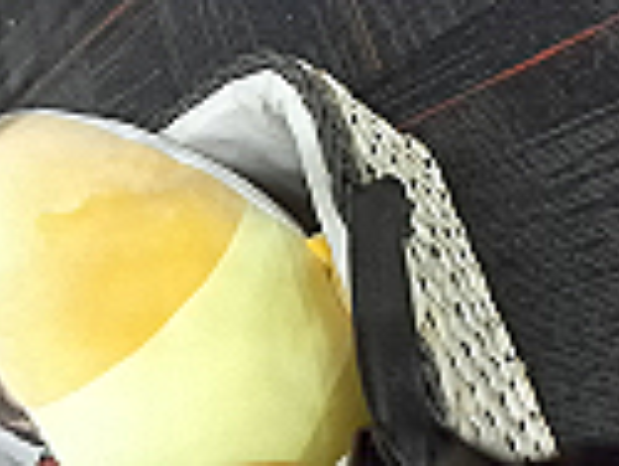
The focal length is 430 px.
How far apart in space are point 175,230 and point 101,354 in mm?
53

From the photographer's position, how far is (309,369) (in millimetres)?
185

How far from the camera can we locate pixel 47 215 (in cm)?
15.7

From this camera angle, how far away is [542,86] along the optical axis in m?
0.28

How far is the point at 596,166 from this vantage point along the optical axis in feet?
0.86

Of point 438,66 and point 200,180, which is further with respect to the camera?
point 438,66

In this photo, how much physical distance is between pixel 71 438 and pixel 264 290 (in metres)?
0.09

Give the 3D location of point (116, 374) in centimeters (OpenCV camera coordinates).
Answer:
(-7.2, 5.3, 16.5)

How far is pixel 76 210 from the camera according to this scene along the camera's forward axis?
159mm

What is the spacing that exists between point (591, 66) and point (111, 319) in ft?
1.01

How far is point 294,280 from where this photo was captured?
19.2 centimetres

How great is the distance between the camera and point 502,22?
0.980 ft

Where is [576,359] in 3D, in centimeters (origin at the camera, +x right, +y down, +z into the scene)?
(16.6, 7.9, 25.9)

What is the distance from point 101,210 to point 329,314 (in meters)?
0.10

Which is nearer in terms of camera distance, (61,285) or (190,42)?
(61,285)

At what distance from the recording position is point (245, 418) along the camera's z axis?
171mm

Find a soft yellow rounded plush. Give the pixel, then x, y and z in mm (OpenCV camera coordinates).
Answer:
(141,280), at (-63, 18, 165)

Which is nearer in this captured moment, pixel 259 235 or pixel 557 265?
pixel 259 235
